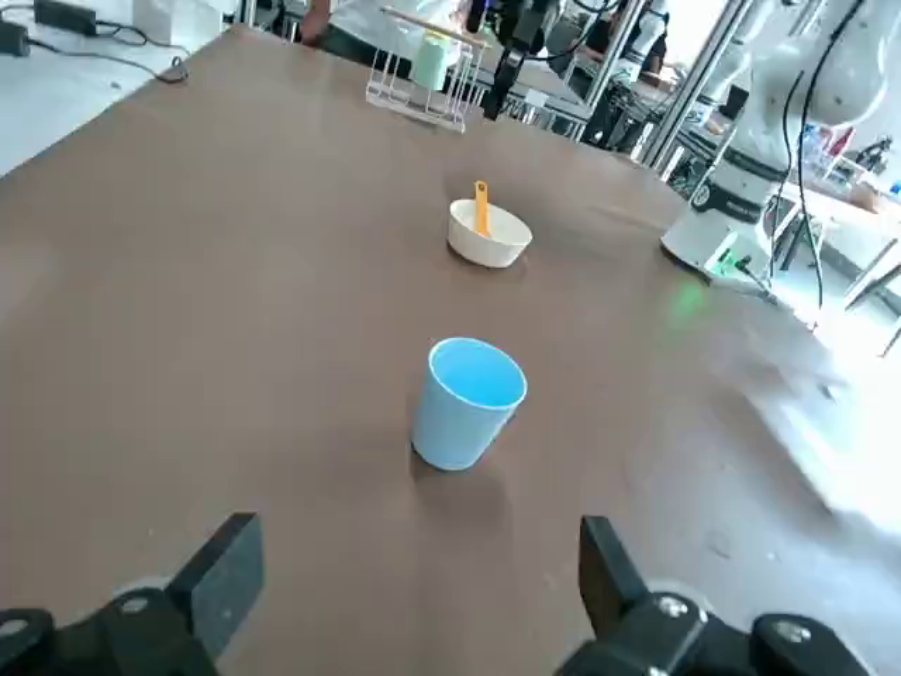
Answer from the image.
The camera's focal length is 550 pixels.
Input: How far laterally do the gripper fingers have to travel to be aligned with the blue cup at (465, 409)? I need it in m.
Output: right by 0.013
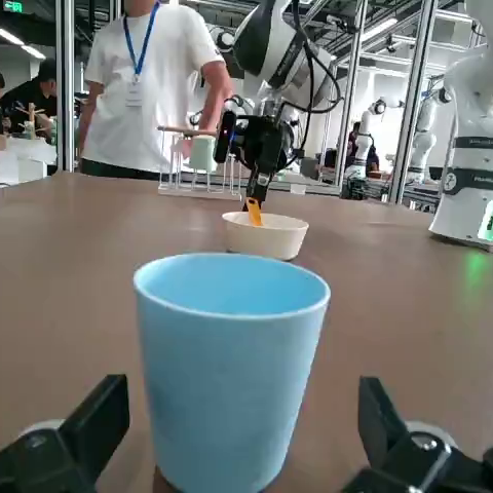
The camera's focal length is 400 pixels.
Input: How far laterally do the gripper fingers have to travel to be aligned with the cup at (229, 371)? I need it in m.
Output: left by 0.004
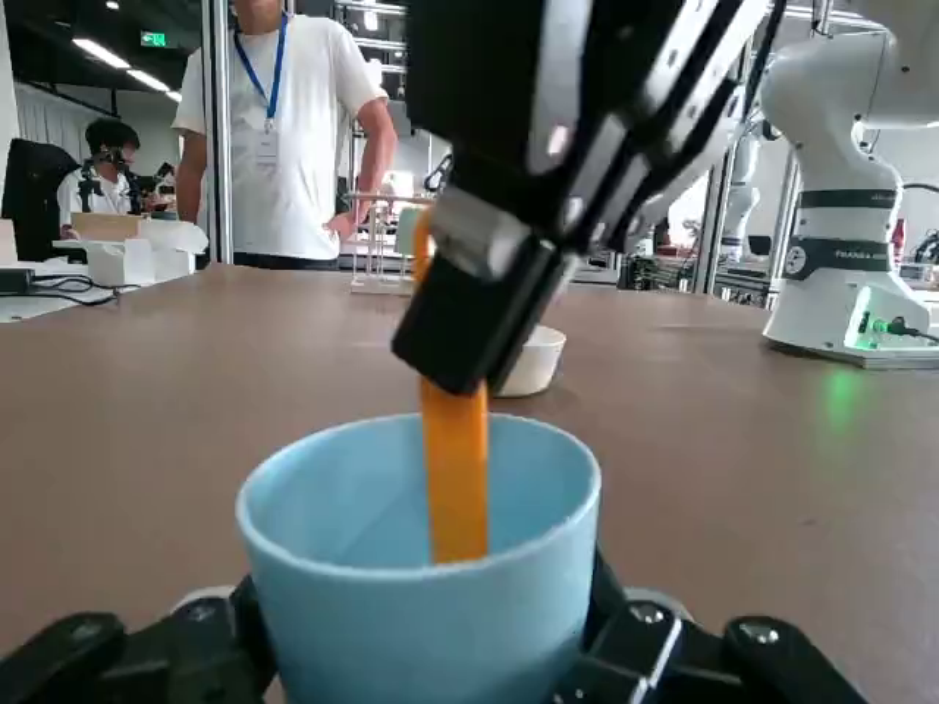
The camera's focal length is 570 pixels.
Input: How far laterally do the gripper fingers have to travel to be aligned with the orange brush at (454, 470)? I need it in m.
Output: right by 0.004
